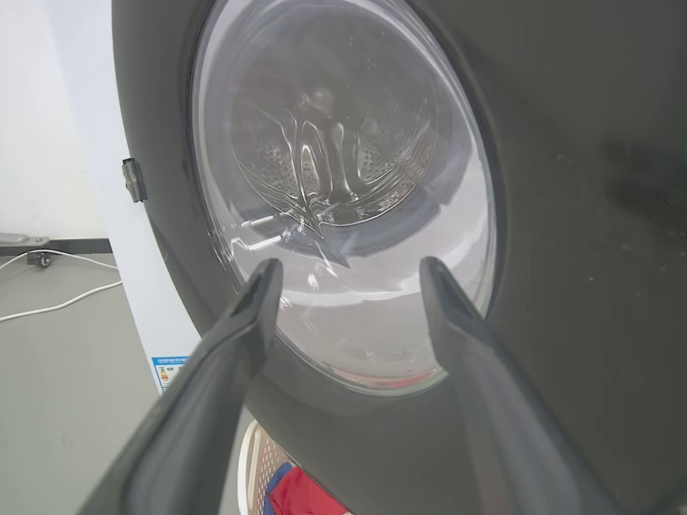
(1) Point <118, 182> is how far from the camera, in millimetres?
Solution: 409 mm or so.
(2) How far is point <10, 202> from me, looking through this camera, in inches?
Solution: Point <10, 202> sits about 38.0 in away.
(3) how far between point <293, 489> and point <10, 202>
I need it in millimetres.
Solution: Estimated: 1094 mm.
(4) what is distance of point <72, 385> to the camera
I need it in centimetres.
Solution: Somewhere near 68.4 cm.
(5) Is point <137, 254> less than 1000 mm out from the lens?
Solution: yes
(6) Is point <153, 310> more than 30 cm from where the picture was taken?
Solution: yes
